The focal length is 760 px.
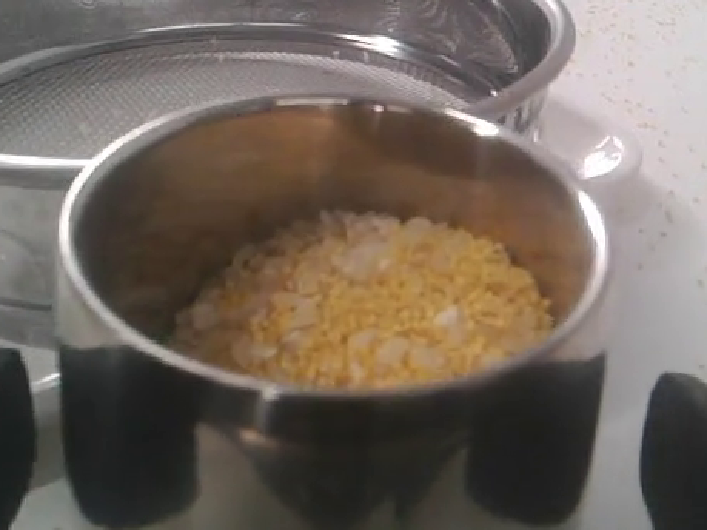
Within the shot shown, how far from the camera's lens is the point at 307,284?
12.0 centimetres

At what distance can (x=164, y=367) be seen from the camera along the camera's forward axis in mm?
72

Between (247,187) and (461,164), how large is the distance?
0.035 meters

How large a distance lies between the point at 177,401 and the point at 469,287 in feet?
0.170

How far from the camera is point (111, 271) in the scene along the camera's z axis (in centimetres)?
10.5

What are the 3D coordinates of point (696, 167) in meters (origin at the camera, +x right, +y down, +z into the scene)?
(0.121, -0.035, 0.269)

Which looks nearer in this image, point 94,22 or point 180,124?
point 180,124

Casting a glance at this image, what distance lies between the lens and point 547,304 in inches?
4.25

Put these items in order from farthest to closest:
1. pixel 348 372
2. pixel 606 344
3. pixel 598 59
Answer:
pixel 598 59
pixel 606 344
pixel 348 372

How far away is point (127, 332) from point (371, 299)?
46 millimetres

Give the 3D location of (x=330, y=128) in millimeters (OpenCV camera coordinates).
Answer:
(-4, -22, 124)

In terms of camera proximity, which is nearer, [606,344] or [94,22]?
[606,344]

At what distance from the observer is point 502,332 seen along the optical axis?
0.105m

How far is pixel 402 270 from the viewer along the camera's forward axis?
11.7 centimetres

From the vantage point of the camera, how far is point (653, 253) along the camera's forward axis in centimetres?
22.6

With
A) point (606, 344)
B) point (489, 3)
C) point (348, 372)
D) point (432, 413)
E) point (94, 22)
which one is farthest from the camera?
point (94, 22)

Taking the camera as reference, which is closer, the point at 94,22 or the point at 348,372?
the point at 348,372

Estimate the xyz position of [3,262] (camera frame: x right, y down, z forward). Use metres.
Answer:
(-0.070, -0.001, 0.153)

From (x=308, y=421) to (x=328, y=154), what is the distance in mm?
65

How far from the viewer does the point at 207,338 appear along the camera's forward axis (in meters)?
0.120

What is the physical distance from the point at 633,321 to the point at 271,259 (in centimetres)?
11.5

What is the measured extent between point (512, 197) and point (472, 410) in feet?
0.162

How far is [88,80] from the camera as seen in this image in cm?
29.1
